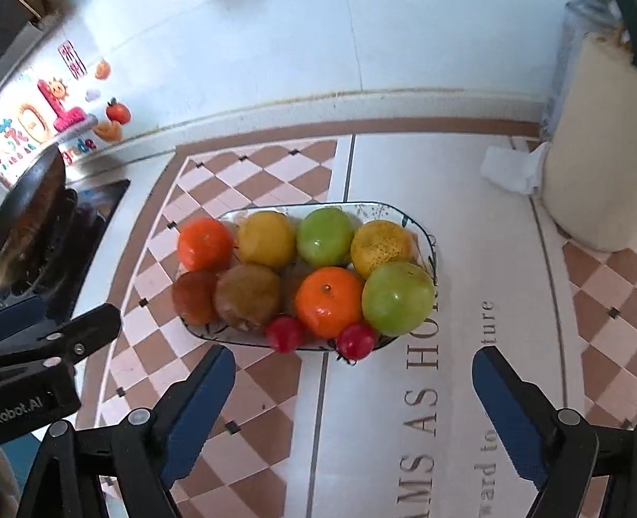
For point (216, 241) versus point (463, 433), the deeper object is point (216, 241).
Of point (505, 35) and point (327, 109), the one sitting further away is point (327, 109).
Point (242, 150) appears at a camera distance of 47.7cm.
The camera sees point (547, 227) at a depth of 29.2cm.
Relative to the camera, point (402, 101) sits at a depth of 40.8cm.
